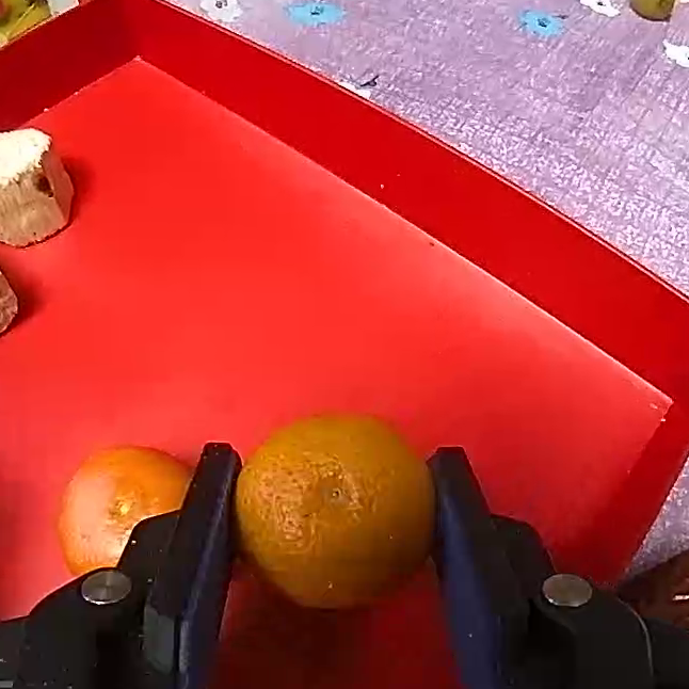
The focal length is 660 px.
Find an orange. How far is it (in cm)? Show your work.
Pixel: (334, 498)
Endpoints: (236, 511), (433, 511)
Apparent size = 433 - 236 = 197 px
True size ≈ 3.3 cm
Distance from the camera = focal length · true size / apparent size = 660 · 3.3 / 197 = 11.1 cm
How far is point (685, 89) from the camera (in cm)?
24.5
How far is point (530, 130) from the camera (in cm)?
22.4
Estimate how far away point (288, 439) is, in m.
0.109
